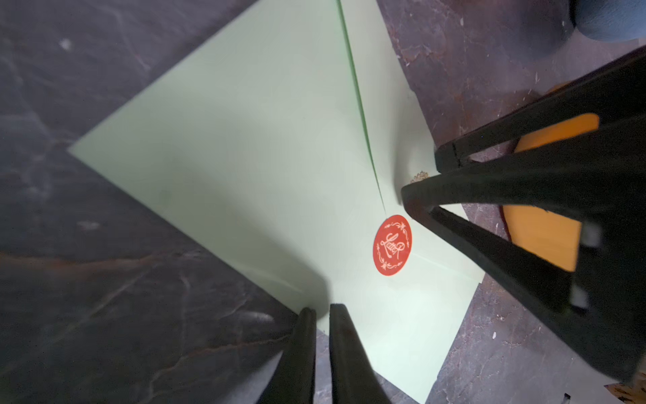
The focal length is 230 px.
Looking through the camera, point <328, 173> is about 9.0 centimetres away.
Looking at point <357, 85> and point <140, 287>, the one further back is point <357, 85>.
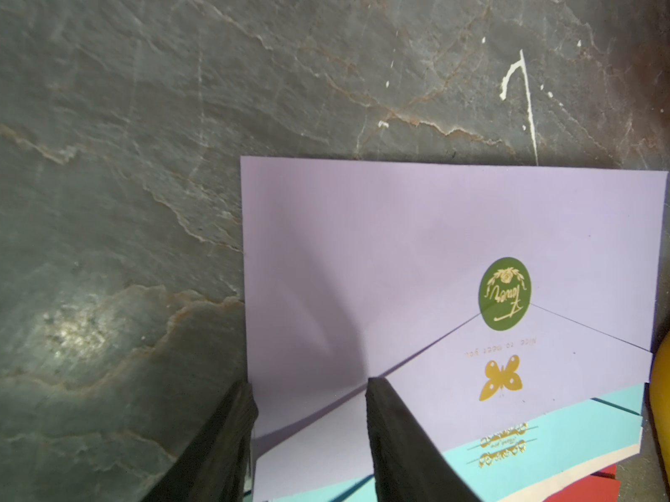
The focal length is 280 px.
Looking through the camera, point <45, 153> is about 6.5 centimetres away.
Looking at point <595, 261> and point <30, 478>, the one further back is point <595, 261>.
